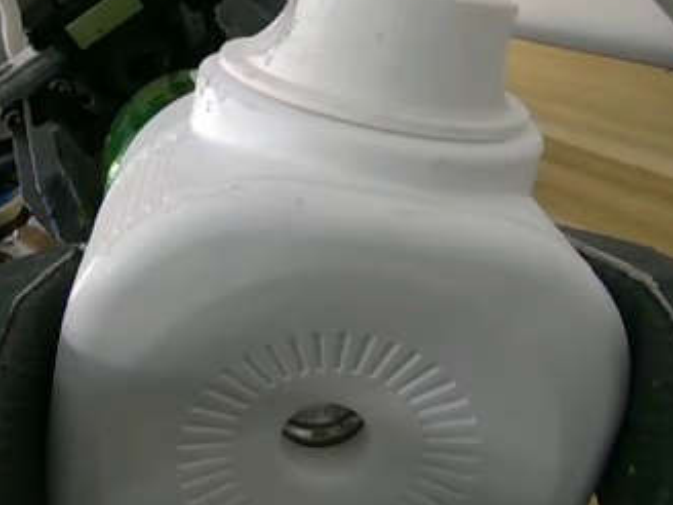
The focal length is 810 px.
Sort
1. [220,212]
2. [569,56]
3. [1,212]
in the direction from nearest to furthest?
1. [220,212]
2. [1,212]
3. [569,56]

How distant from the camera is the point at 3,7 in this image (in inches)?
7.55

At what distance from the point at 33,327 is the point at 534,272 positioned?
48mm

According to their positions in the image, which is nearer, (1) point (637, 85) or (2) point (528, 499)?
(2) point (528, 499)

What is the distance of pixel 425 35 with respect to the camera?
0.075m

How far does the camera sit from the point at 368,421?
82mm

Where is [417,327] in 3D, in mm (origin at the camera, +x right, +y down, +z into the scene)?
(7, 7, 76)

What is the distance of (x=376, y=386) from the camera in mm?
79

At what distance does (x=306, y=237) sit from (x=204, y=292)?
10 millimetres

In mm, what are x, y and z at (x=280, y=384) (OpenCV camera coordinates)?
(-6, 12, 78)

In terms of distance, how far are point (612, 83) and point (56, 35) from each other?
348 millimetres

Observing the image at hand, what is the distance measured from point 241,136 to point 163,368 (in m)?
0.023

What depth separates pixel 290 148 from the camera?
75mm

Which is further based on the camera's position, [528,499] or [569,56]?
[569,56]

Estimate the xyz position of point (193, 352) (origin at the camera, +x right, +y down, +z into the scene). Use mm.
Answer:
(-13, 9, 74)

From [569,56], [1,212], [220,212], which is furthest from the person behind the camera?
[569,56]

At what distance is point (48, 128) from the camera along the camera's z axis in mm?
194

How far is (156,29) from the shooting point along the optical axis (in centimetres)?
19.3

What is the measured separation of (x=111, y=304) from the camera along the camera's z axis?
0.072m

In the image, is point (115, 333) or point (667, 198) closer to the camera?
point (115, 333)

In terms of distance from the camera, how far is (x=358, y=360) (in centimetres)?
7.8

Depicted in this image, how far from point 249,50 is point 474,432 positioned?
1.77 inches
